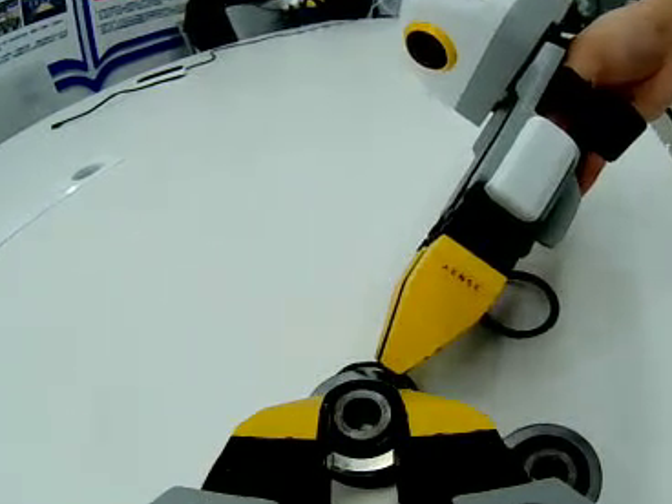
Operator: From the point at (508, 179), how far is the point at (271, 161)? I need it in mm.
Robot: 239 millimeters
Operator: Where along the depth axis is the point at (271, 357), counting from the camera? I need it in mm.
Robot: 167 millimeters
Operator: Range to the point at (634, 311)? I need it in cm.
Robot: 15.6 centimeters
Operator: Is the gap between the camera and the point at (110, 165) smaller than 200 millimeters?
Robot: no
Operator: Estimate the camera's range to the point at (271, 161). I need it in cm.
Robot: 32.6 centimeters
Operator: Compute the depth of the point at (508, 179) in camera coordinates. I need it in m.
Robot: 0.125 meters
